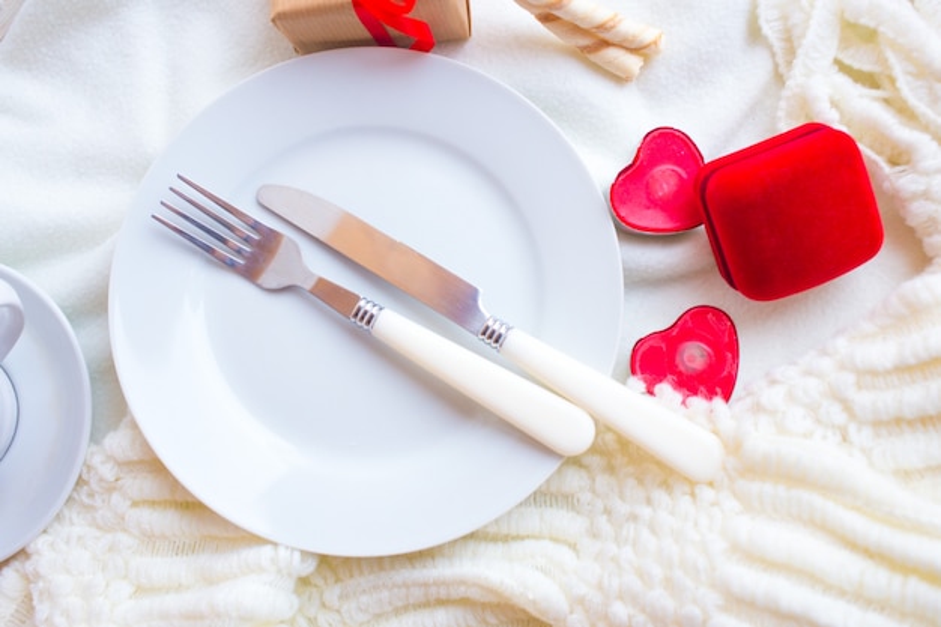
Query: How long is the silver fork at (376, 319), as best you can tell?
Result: 20.4 centimeters, roughly.
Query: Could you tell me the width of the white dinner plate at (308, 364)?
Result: Something like 21.8 centimeters.
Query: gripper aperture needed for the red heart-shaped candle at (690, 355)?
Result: Something like 4.7 centimeters.
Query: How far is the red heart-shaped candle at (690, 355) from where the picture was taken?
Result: The camera is 55.4 centimeters from the red heart-shaped candle at (690, 355).
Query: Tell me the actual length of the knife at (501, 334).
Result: I make the knife at (501, 334) about 22.0 centimeters.
